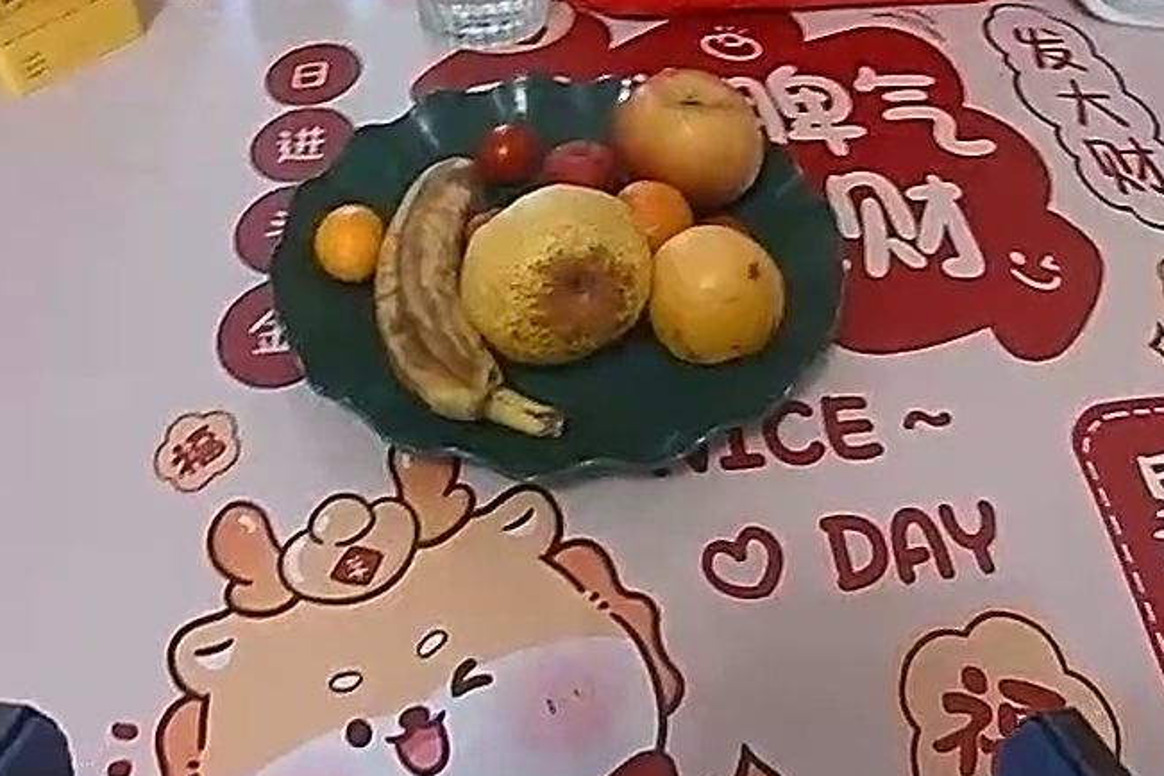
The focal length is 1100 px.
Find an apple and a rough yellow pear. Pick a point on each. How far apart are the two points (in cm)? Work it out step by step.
Apple: pixel (689, 138), depth ≈ 45.6 cm
Rough yellow pear: pixel (555, 278), depth ≈ 39.4 cm
Gap in the image plane ≈ 9.0 cm
Depth gap = 45.6 - 39.4 = 6.2 cm
Total distance = √(gap in the image plane² + depth gap²) = √(9.0² + 6.2²) = 10.9 cm
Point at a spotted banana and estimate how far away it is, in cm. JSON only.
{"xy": [430, 313], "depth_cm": 41.8}
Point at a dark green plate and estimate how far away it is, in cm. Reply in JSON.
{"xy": [349, 376], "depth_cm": 42.2}
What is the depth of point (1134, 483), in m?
0.398
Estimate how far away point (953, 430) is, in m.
0.420
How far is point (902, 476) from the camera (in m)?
0.407
